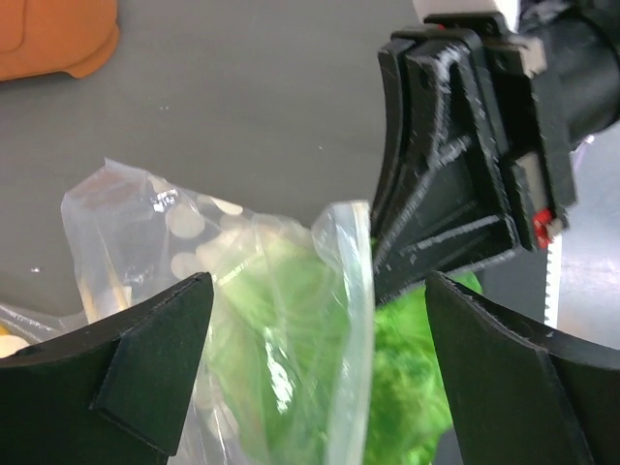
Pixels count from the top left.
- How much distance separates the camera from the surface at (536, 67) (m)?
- I'd say 0.118 meters.
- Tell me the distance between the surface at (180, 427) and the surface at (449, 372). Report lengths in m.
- Around 0.087 meters, point to point.
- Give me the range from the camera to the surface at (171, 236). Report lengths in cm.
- Roughly 32.8 centimeters.
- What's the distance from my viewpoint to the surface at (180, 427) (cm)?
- Approximately 11.8 centimeters.
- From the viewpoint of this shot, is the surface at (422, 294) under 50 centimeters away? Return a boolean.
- True
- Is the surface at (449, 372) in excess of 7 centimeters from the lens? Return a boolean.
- True
